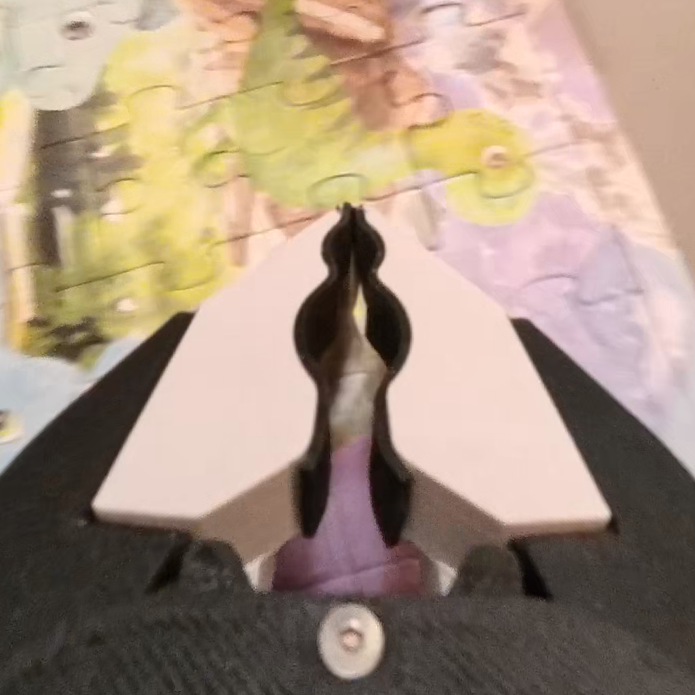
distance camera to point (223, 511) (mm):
69
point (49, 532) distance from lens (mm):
67
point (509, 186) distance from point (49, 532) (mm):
134
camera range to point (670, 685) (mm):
52
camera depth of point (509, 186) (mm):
151
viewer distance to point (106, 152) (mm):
160
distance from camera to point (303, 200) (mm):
155
